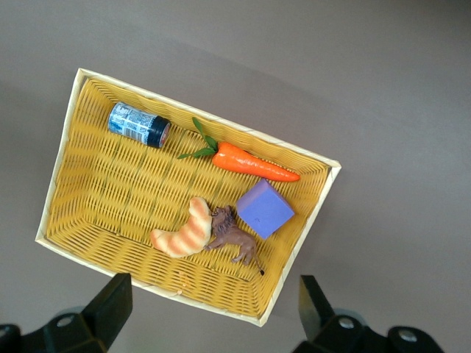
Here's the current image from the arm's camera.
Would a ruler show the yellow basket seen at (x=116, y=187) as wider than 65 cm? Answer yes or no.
No.
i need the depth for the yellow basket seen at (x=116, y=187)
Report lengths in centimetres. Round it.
48 cm.
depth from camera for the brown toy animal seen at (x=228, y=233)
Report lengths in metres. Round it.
0.47 m.
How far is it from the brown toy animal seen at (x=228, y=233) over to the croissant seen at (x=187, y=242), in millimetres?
69 mm.
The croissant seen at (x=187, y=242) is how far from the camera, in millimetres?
464 mm.
